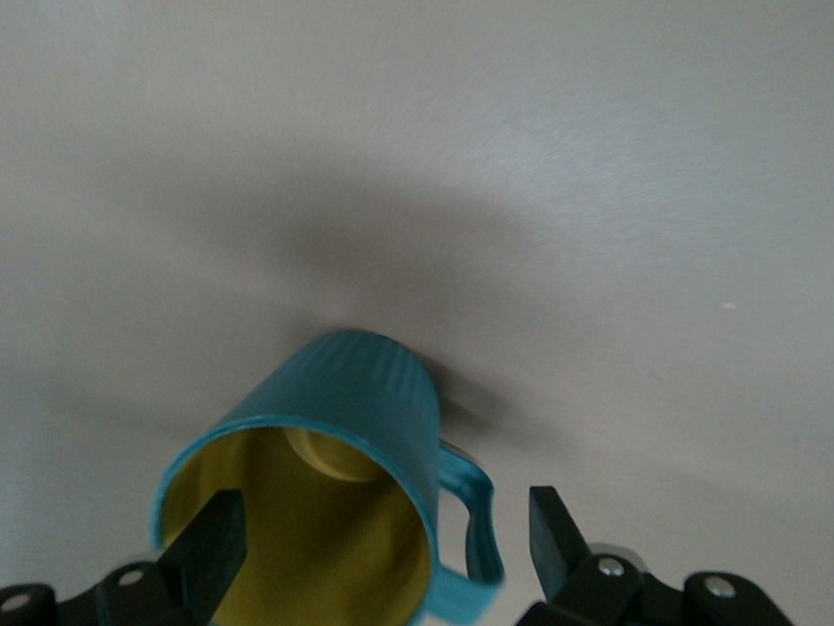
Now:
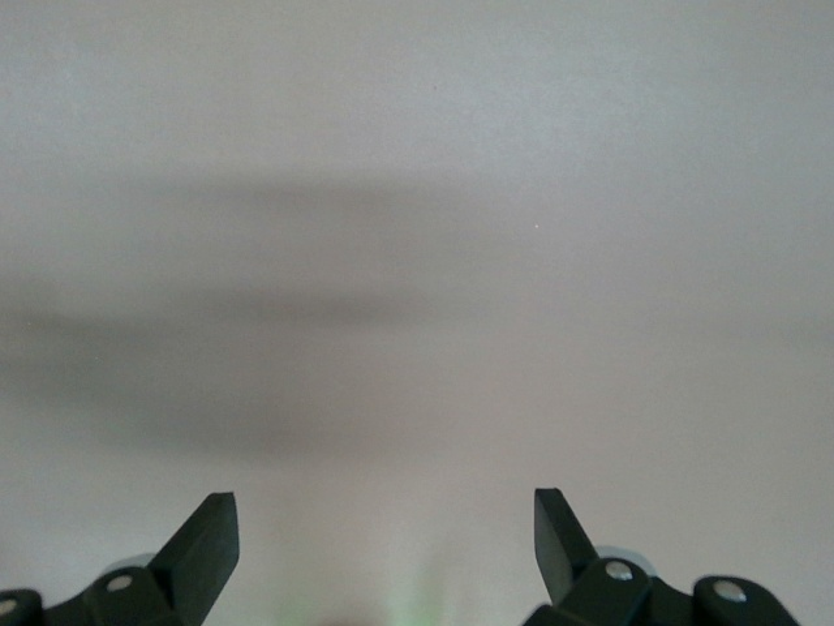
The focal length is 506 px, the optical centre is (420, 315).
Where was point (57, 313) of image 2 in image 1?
out of view
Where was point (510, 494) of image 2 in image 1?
out of view
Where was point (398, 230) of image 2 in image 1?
[411, 211]
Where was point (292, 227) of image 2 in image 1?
[170, 122]
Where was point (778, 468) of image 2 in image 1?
out of view
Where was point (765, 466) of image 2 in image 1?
out of view
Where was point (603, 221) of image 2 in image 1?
out of view
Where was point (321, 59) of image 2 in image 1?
out of view
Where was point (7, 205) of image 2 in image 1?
out of view
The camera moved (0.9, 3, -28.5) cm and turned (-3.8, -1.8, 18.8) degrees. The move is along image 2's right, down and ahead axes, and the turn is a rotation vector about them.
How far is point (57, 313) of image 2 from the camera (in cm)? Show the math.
Match in image 1: out of view, so can't triangulate
Depth by eye ≈ 51.0 cm
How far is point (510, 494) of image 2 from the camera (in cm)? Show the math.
Match in image 1: out of view, so can't triangulate
Depth by eye ≈ 57.1 cm
